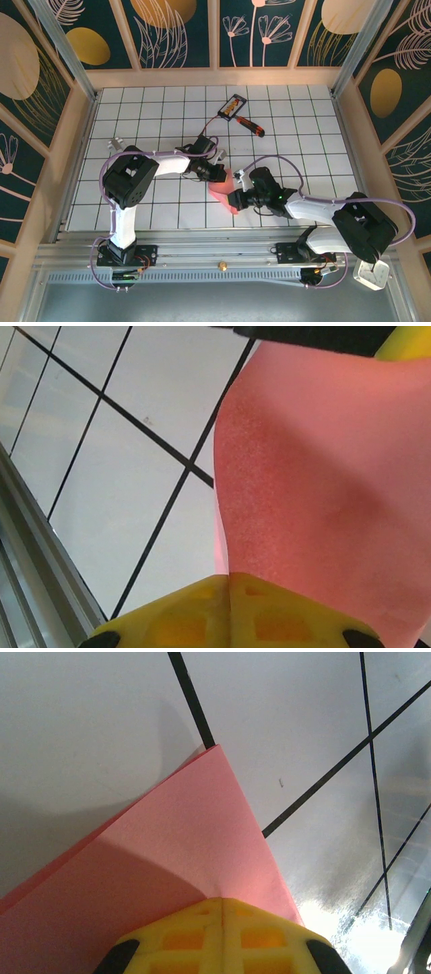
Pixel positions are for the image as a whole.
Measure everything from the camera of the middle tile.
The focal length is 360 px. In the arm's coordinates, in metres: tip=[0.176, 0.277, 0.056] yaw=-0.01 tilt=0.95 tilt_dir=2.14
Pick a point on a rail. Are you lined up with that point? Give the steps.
Rail: pixel (17, 530)
Spot straight below the gripper: (307, 584)
Error right in the picture ~ -0.246 m
Error up in the picture ~ 0.038 m
Picture right, in the arm's axes = (cos(yaw), sin(yaw)) = (cos(-0.01), sin(-0.01)) = (1.000, -0.010)
Picture up, in the arm's axes = (-sin(yaw), cos(yaw)) = (0.010, 1.000)
Move = error right * picture right + error up * picture up = -0.246 * (1.000, -0.010) + 0.038 * (0.010, 1.000) = (-0.246, 0.040) m
Target = tip + move = (0.176, 0.277) + (-0.246, 0.040) = (-0.070, 0.317) m
Length of the move = sqrt((-0.246)**2 + 0.040**2) = 0.249 m
Lined up (within 0.02 m)? 0.249 >= 0.02, so no
